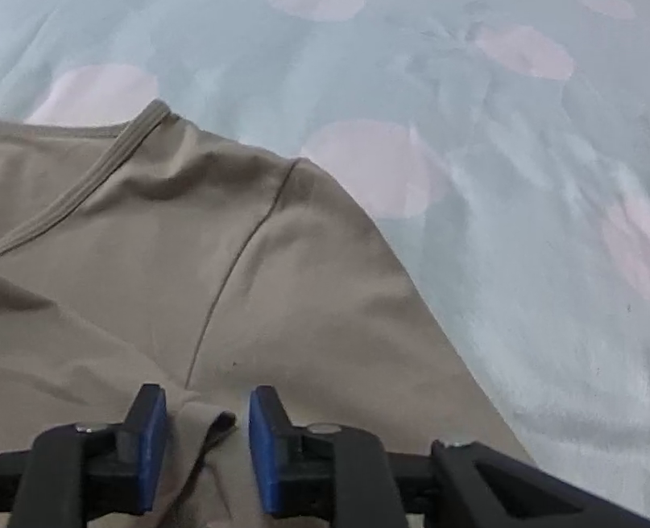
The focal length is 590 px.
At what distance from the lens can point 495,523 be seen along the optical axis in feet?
0.230

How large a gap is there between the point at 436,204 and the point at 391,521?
0.214 m

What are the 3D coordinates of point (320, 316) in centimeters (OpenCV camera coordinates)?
(-0.1, 1.8, 21.2)

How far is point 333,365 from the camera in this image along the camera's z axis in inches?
7.89

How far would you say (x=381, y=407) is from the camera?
0.638ft

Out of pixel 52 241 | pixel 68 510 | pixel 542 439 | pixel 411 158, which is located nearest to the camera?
pixel 68 510

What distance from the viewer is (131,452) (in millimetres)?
93

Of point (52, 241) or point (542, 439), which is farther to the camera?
point (52, 241)

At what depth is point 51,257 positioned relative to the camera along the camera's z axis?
22.4 centimetres

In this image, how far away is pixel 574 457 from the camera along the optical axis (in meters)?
0.200

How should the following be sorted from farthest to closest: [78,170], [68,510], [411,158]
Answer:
1. [411,158]
2. [78,170]
3. [68,510]

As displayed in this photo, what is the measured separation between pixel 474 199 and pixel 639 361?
10.6 centimetres

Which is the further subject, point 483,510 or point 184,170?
point 184,170

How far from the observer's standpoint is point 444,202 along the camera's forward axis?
0.273m

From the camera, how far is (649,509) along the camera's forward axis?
18.9cm

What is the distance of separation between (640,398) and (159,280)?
7.77 inches

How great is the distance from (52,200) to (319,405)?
0.147 metres

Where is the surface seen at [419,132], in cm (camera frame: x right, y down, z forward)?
(5.0, -6.7, 30.5)

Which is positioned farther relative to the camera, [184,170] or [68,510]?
[184,170]

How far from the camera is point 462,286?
0.244 meters

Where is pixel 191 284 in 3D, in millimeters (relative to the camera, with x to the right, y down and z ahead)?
(-49, 8, 220)

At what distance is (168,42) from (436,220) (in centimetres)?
19.6

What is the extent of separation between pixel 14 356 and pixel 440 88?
26.4 centimetres
